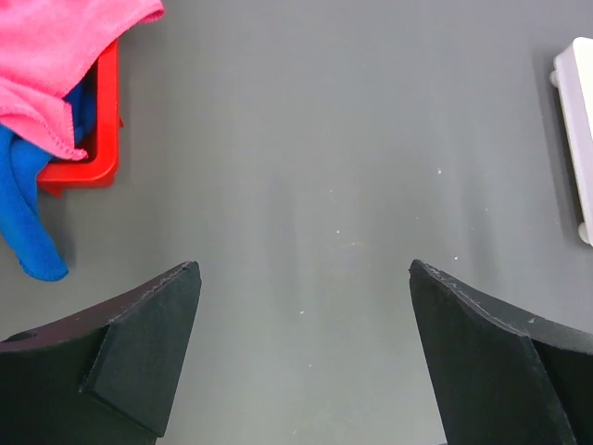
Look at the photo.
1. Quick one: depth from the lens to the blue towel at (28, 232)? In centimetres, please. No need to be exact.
Approximately 25 centimetres
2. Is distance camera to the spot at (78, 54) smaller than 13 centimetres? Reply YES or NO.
NO
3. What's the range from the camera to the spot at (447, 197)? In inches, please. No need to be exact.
Approximately 17 inches
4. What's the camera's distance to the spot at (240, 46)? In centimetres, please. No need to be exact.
Approximately 40 centimetres
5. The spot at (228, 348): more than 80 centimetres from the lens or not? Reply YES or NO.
NO
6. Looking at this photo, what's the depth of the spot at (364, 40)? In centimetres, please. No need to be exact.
Approximately 45 centimetres
